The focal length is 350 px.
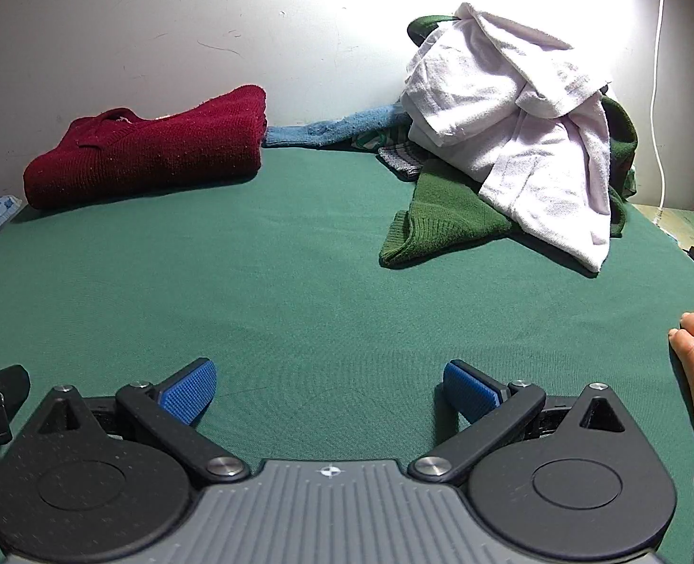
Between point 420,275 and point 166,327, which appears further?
point 420,275

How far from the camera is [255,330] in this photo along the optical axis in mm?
188

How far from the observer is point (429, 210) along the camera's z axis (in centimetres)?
25.5

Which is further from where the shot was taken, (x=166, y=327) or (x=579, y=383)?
(x=166, y=327)

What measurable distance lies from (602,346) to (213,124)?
37.7 centimetres

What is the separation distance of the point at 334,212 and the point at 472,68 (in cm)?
21.0

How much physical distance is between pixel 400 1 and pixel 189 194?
41.7cm

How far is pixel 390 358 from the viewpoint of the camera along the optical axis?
0.577ft

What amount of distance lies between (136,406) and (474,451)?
3.22 inches

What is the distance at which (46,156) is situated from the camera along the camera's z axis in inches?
11.14

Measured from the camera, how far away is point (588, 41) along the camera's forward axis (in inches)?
17.61

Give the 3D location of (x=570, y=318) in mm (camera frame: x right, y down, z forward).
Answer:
(145, 24, 197)

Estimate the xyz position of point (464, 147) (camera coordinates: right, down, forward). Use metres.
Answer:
(0.115, -0.129, 0.314)

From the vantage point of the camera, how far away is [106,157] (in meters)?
0.286

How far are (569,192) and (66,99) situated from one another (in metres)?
0.695

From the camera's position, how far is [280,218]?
11.06 inches

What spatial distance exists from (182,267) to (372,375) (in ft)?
0.499

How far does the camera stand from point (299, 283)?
22.0 centimetres

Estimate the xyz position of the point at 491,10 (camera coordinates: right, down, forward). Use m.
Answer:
(0.153, -0.279, 0.264)

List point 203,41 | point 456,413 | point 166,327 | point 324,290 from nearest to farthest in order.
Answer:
1. point 456,413
2. point 166,327
3. point 324,290
4. point 203,41

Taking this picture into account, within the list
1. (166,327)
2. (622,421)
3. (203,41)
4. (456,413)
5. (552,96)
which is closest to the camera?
(622,421)

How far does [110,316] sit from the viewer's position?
0.188 m
